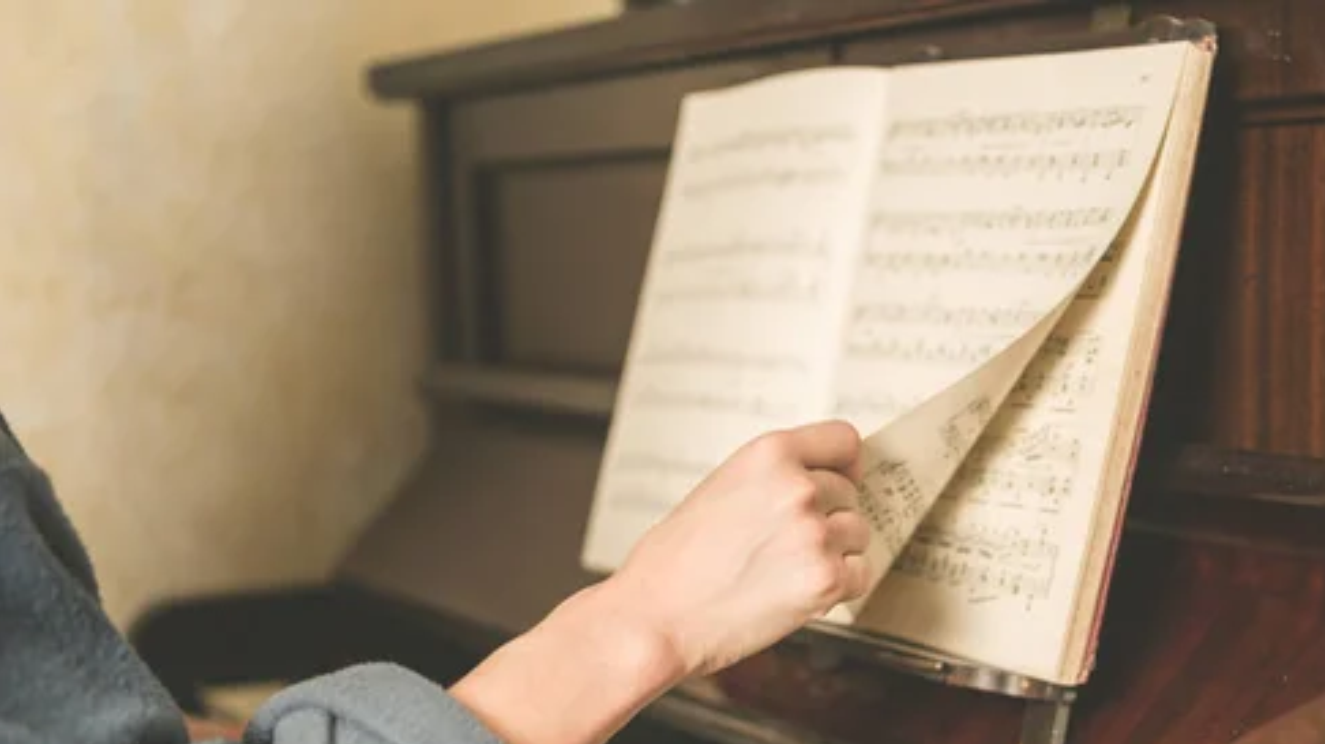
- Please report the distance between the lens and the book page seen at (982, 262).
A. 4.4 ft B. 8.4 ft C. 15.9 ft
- A
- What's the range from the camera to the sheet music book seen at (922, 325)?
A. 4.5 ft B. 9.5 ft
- A
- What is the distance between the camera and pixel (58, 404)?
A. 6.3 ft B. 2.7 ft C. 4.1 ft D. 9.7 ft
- A
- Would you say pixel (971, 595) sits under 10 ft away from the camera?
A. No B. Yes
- B
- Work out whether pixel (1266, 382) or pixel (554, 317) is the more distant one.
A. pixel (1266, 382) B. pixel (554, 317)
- B
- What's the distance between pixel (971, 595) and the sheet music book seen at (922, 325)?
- 0.5 ft
